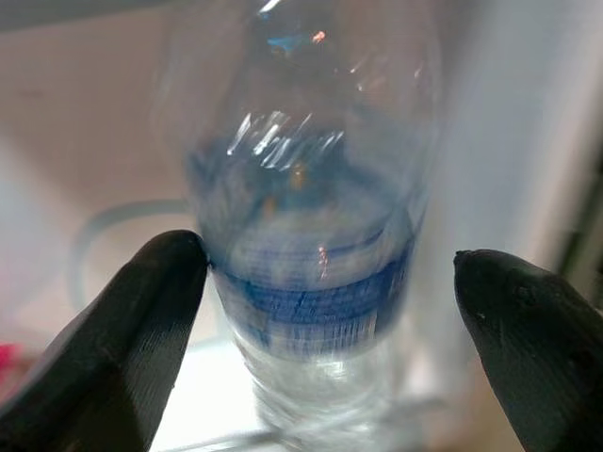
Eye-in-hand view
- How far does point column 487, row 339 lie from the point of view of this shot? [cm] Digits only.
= 8.6
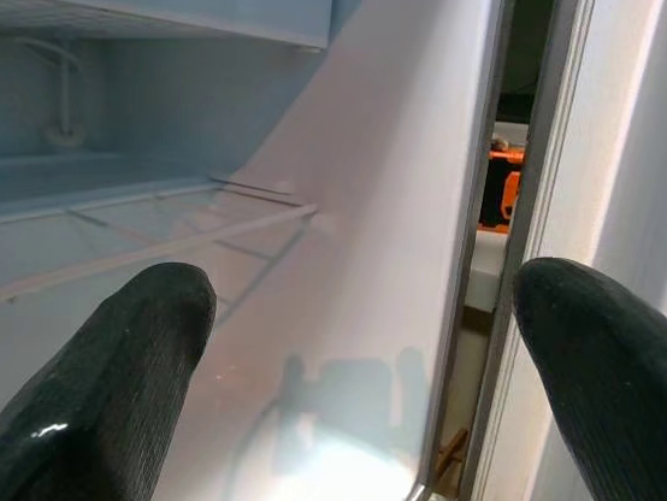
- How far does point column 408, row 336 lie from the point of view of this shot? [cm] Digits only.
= 32.4
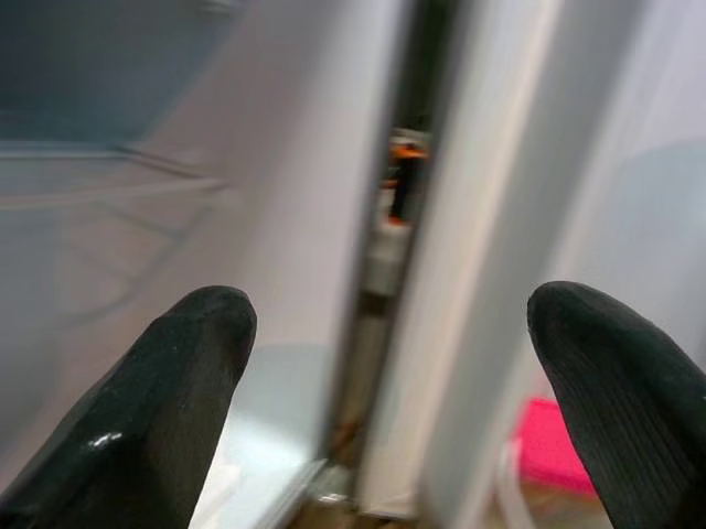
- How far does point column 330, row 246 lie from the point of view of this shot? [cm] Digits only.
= 28.0
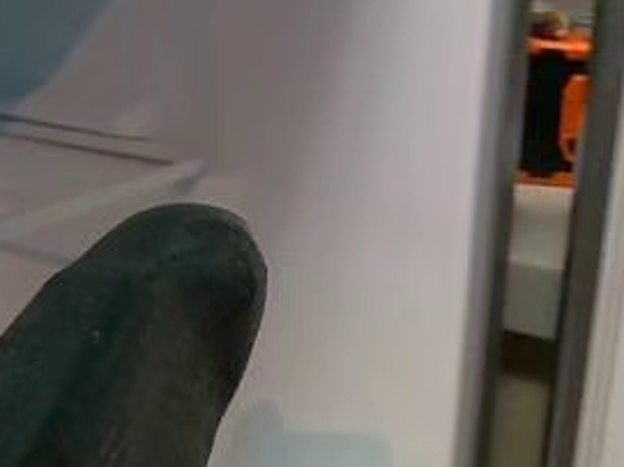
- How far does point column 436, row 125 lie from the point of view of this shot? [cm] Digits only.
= 28.0
